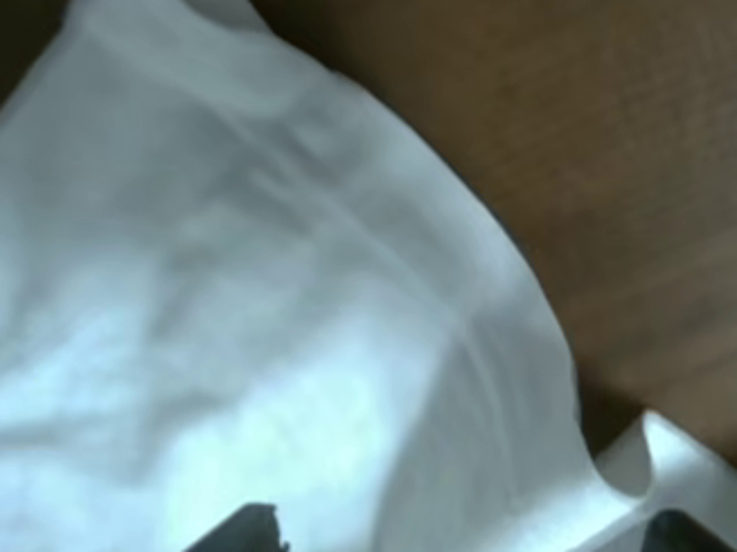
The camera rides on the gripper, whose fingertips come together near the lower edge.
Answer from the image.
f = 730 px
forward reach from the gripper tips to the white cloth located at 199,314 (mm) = 59
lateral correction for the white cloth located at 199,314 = left
